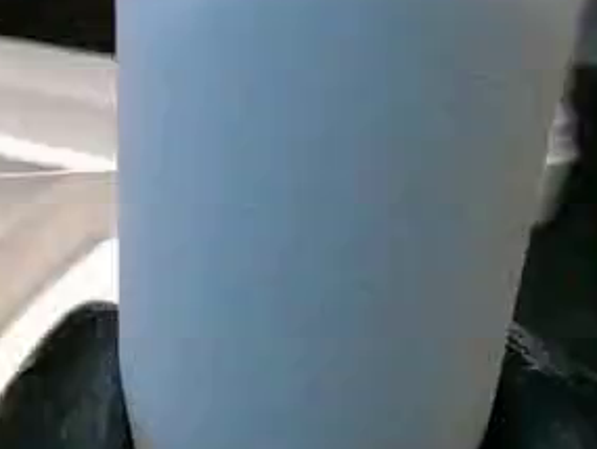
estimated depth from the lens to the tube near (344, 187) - 55 millimeters
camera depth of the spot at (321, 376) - 60 millimeters
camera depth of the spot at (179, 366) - 62 millimeters
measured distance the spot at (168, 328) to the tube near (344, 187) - 18 millimeters
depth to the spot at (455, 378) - 65 millimeters
